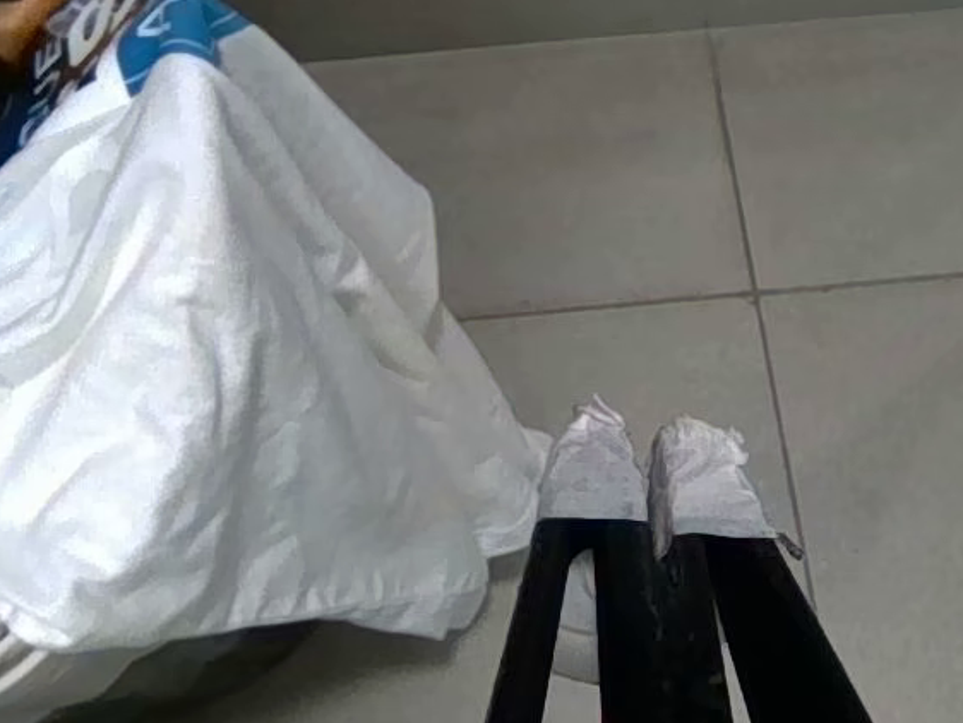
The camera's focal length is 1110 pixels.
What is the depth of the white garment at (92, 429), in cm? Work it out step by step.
Physical size ≈ 17.7 cm
Edges: (38, 130), (132, 647)
Size in the image = √((132 − 38)² + (647 − 130)²) = 525 px
Depth = focal length × physical size ÷ size in the image = 1110 × 17.7 ÷ 525 = 37.4 cm
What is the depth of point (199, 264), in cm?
34.3
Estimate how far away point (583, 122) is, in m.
0.847
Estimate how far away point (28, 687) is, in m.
0.379
